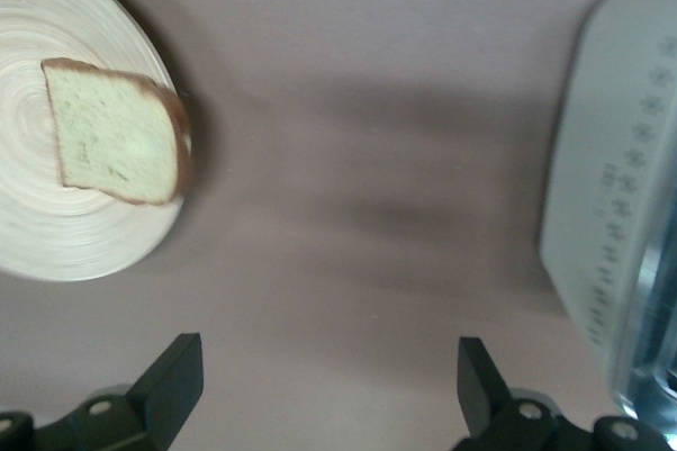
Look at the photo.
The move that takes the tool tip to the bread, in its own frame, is 18.5 centimetres left, 9.0 centimetres up and 20.3 centimetres forward.
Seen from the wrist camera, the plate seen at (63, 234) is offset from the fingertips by 28.4 centimetres left.
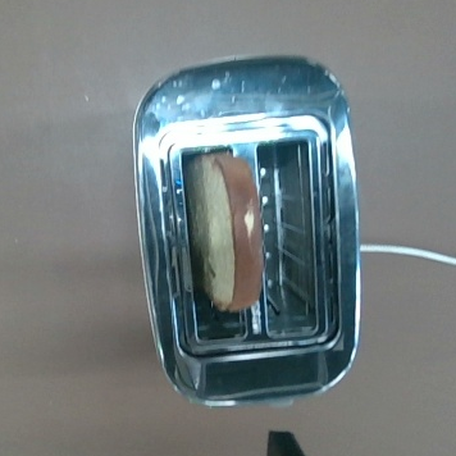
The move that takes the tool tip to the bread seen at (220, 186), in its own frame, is 5.1 centimetres right, 8.9 centimetres up and 15.8 centimetres forward.
